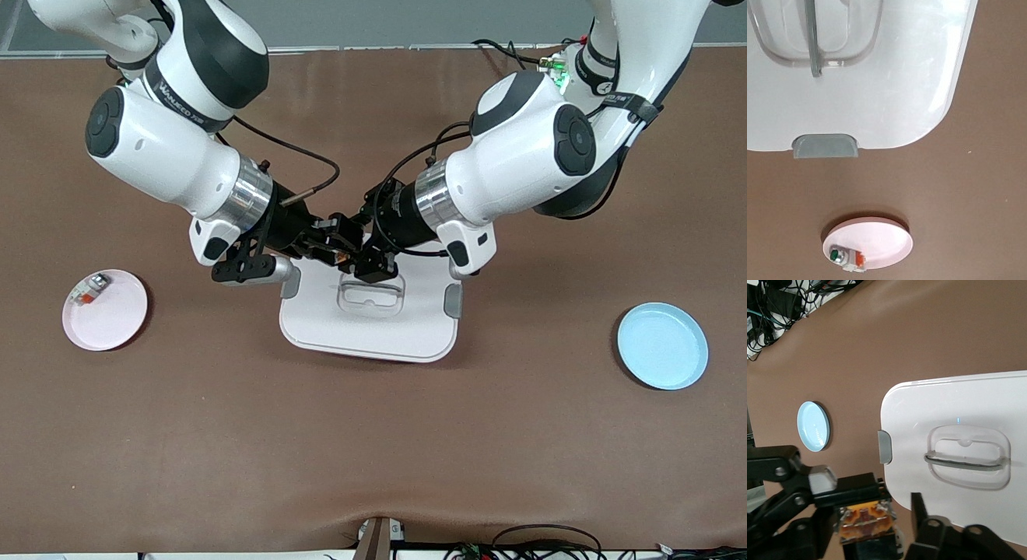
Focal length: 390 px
Given the spot at pixel (796, 182) and the switch @ (848, 259), return the one closer to the camera.
Answer:
The spot at pixel (796, 182).
Tell me how far into the scene the spot at pixel (941, 180) sits, measured from the camera.
Answer:
About 69.2 cm.
Nearer to camera: the spot at pixel (882, 167), or the spot at pixel (827, 87)?
Answer:
The spot at pixel (827, 87).
Work out how far the spot at pixel (795, 35) is from the camera's viewpoint.
Answer:
About 30.9 cm.
Distance of the switch @ (848, 259) relative to the spot at pixel (796, 182)?
Answer:
About 25.3 cm.
